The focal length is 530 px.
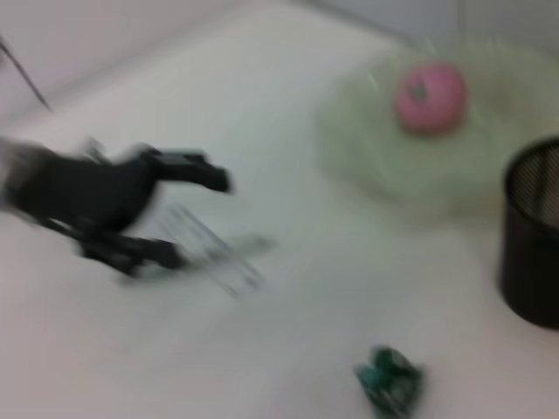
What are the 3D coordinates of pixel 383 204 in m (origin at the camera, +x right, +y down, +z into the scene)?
(0.084, -0.005, 0.457)

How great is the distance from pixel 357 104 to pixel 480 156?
11.9cm

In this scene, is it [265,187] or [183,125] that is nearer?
[265,187]

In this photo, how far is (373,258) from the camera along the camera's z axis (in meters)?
0.419

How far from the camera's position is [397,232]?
1.416ft

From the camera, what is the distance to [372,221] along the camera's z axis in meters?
0.446

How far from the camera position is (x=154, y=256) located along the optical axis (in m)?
0.387

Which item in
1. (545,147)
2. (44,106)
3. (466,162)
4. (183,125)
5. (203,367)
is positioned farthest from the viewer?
(44,106)

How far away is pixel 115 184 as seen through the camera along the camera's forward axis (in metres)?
0.384

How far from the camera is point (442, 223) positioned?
16.81 inches

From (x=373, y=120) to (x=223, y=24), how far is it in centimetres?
38.5

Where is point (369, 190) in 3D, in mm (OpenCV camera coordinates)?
(75, -18, 473)

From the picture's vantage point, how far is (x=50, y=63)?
74.6cm

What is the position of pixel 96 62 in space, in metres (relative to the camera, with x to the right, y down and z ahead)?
(-0.276, -0.217, 0.778)

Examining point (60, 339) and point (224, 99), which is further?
point (224, 99)

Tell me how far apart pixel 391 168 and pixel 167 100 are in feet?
1.100

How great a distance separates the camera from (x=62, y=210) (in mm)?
371

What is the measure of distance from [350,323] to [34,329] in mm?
272

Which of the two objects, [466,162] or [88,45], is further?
[88,45]

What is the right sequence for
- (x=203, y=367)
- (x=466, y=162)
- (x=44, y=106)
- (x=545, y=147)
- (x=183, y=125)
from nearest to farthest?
(x=545, y=147)
(x=203, y=367)
(x=466, y=162)
(x=183, y=125)
(x=44, y=106)

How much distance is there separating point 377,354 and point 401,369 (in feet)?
0.056

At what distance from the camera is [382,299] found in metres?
0.392

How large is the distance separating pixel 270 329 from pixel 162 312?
0.096 metres
